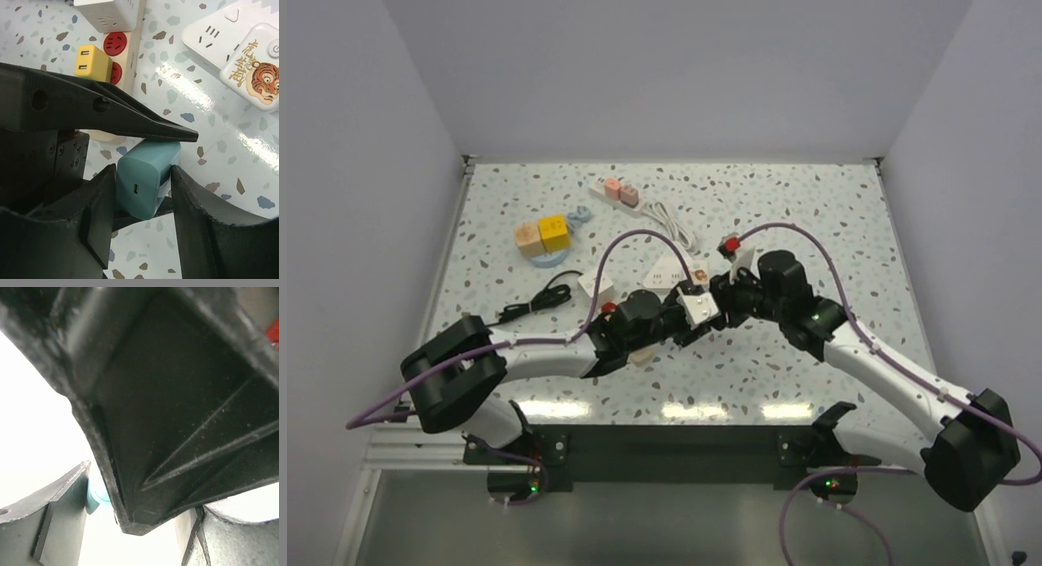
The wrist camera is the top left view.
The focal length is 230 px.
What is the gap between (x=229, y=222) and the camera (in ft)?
0.135

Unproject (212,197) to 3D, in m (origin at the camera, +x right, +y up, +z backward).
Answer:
(0.029, -0.023, -0.090)

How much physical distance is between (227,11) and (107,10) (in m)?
0.139

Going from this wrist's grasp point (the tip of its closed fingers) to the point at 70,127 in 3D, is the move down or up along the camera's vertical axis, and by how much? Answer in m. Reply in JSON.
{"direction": "up", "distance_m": 0.026}

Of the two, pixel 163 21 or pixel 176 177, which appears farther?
pixel 163 21

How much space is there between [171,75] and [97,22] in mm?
121

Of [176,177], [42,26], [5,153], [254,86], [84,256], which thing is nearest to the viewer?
[84,256]

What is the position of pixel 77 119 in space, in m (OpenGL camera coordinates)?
(-0.028, 0.009, -0.105)

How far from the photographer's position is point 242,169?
264 mm

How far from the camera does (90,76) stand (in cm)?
27.6

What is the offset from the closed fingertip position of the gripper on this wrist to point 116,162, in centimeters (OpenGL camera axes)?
(-3.6, -1.3, -18.0)

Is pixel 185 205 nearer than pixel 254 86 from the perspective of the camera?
Yes

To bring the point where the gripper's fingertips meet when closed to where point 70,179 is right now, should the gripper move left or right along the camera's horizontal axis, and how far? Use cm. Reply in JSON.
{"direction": "left", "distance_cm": 5.2}

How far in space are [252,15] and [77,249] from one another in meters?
0.280

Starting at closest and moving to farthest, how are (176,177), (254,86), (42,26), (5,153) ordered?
(5,153) → (176,177) → (254,86) → (42,26)

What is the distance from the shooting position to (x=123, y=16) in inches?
11.23

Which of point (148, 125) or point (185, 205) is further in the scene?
point (148, 125)

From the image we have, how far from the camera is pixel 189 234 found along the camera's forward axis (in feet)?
0.254

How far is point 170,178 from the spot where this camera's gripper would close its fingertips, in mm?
19

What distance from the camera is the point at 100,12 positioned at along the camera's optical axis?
28.1 cm

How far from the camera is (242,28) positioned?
0.248 m

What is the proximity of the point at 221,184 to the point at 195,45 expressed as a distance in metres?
0.171

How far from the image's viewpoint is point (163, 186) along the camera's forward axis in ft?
0.444

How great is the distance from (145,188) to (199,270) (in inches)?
2.45

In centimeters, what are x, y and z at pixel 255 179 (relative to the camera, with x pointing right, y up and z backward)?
(13.4, -4.6, -25.7)

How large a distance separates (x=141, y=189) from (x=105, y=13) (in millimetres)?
242

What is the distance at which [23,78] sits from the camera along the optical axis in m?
0.078
